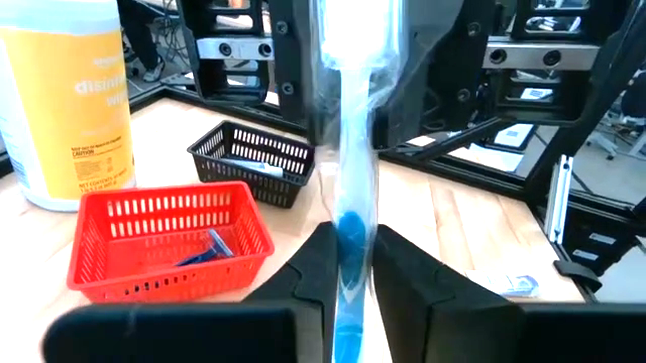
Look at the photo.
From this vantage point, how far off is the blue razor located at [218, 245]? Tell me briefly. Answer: Somewhere near 33.4 cm.
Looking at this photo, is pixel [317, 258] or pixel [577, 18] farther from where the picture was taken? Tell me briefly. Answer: Looks like pixel [577, 18].
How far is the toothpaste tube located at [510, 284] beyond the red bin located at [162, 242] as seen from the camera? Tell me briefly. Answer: 5.4 cm farther.
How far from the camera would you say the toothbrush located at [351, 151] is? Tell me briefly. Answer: Looks like 9.7 cm.
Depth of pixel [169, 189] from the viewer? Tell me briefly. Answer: Close to 33.0 cm.
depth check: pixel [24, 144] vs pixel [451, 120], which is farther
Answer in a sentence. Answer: It would be pixel [24, 144].
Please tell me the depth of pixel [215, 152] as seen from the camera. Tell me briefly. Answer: Roughly 47.3 cm.
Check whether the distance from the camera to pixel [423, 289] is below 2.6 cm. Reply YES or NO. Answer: NO
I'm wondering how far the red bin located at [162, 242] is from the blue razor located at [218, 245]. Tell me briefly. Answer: Best guess: 6.2 cm.
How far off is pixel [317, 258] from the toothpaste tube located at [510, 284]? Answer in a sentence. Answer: That's roughly 40.1 cm.
